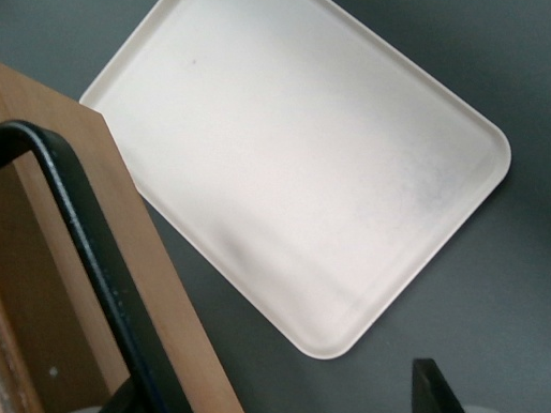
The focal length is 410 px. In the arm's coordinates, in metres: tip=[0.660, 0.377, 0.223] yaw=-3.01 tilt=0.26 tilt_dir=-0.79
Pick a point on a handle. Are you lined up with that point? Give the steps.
Handle: at (104, 289)
Going straight down, the gripper lands at: (344, 299)
Offset right in the picture ≈ -0.044 m
Offset up in the picture ≈ 0.032 m
Picture right, in the arm's axes = (cos(yaw), sin(yaw)) = (cos(-3.01), sin(-3.01)) = (-0.991, -0.131)
Picture up, in the arm's axes = (-sin(yaw), cos(yaw)) = (0.131, -0.991)
Move = offset right × picture right + offset up × picture up = -0.044 × (-0.991, -0.131) + 0.032 × (0.131, -0.991) = (0.048, -0.026) m
New position = tip + move = (0.660, 0.377) + (0.048, -0.026) = (0.708, 0.351) m
Length of the move = √(0.048² + (-0.026)²) = 0.055 m
Lined up (within 0.02 m)? 0.055 ≥ 0.02, so no
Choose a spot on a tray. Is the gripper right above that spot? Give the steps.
Tray: at (297, 159)
Going straight down, the gripper lands at: (344, 299)
Offset right in the picture ≈ -0.043 m
Offset up in the picture ≈ 0.136 m
Picture right, in the arm's axes = (cos(yaw), sin(yaw)) = (cos(-3.01), sin(-3.01)) = (-0.991, -0.131)
Picture up, in the arm's axes = (-sin(yaw), cos(yaw)) = (0.131, -0.991)
Move = offset right × picture right + offset up × picture up = -0.043 × (-0.991, -0.131) + 0.136 × (0.131, -0.991) = (0.060, -0.129) m
New position = tip + move = (0.660, 0.377) + (0.060, -0.129) = (0.720, 0.248) m
Length of the move = √(0.060² + (-0.129)²) = 0.142 m
Lined up (within 0.02 m)? 0.142 ≥ 0.02, so no
